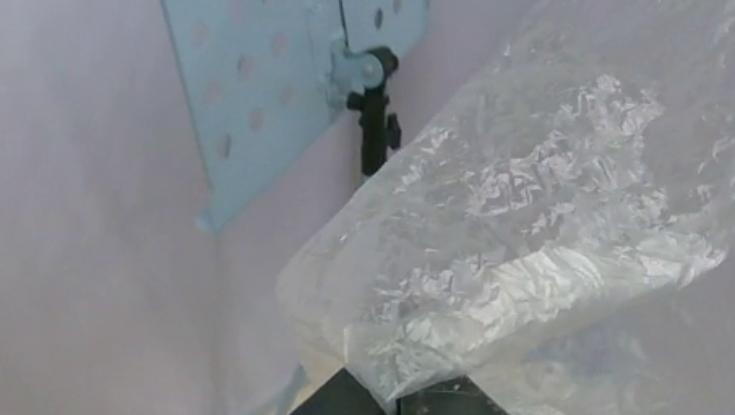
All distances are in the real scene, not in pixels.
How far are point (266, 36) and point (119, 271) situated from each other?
33.7 cm

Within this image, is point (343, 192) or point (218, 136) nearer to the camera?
point (218, 136)

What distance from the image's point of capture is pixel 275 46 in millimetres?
551

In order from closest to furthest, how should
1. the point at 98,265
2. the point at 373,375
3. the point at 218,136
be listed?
the point at 373,375 → the point at 218,136 → the point at 98,265

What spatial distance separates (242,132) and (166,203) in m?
0.265

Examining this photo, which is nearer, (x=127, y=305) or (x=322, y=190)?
(x=127, y=305)

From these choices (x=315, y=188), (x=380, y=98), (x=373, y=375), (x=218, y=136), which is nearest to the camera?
(x=373, y=375)

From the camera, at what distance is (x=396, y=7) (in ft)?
2.360

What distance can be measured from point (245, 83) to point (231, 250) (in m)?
0.373

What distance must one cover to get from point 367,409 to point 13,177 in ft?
2.035

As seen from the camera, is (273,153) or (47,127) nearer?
(273,153)

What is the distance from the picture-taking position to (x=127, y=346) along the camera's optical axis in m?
0.777

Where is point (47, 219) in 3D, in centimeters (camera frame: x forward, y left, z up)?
(66.3, 29.6, -1.2)

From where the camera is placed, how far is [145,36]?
0.686 metres

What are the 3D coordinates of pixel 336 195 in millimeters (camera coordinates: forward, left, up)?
(991, 42, 17)

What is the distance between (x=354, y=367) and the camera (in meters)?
0.105

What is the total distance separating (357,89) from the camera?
0.639 meters

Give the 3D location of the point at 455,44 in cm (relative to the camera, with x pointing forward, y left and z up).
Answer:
(83.8, -10.5, 19.4)

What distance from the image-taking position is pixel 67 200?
67.3 centimetres

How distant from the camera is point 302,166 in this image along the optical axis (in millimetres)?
921

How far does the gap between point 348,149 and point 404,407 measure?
2.952ft

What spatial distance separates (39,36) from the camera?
24.06 inches

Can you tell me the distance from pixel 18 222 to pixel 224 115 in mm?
259
